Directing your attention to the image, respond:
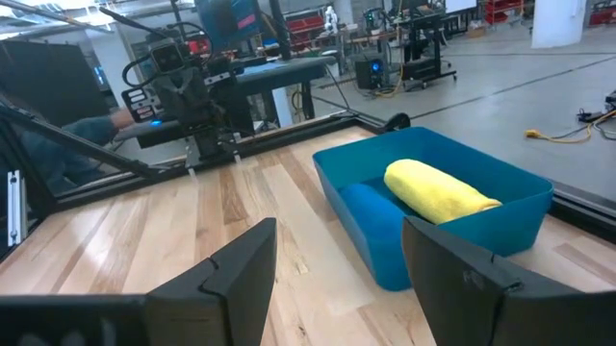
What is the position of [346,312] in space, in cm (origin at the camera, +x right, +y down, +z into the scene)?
(3.3, 11.9, 26.8)

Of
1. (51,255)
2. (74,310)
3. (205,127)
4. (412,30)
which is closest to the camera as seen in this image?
(74,310)

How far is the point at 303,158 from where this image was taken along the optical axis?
0.649m

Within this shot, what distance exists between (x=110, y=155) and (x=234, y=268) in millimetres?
734

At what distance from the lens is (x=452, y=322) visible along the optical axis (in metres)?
0.075

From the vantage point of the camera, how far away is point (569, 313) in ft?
0.149

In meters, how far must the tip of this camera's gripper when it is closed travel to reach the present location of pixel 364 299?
0.196

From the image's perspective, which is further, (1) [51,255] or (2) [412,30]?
(2) [412,30]

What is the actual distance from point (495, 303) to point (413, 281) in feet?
0.120

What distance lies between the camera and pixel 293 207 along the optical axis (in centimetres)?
46.7

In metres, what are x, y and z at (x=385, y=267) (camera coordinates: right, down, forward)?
(0.069, 0.083, 0.277)

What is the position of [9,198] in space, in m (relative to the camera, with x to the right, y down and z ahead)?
(-0.571, 0.046, 0.590)

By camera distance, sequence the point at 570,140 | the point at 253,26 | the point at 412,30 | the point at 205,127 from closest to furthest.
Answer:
the point at 205,127
the point at 253,26
the point at 570,140
the point at 412,30

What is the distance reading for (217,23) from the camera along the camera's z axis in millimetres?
1003

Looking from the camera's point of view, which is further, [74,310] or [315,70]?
[315,70]

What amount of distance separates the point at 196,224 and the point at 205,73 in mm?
267

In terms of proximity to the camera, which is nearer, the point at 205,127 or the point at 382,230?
the point at 382,230

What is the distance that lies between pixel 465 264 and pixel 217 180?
611 mm

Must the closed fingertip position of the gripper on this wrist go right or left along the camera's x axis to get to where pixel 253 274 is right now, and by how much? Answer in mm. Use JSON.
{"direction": "left", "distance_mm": 24}

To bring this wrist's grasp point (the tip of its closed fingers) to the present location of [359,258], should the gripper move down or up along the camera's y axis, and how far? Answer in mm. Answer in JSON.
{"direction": "down", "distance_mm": 70}

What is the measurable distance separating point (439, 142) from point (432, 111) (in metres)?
3.168

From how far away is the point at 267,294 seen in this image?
0.291ft

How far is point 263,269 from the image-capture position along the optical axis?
84mm

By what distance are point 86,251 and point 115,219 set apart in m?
0.094

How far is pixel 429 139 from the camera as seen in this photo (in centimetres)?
48.5

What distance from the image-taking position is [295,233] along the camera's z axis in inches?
15.84

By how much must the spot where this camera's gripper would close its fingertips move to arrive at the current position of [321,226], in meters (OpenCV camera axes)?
(0.007, 0.048, 0.294)
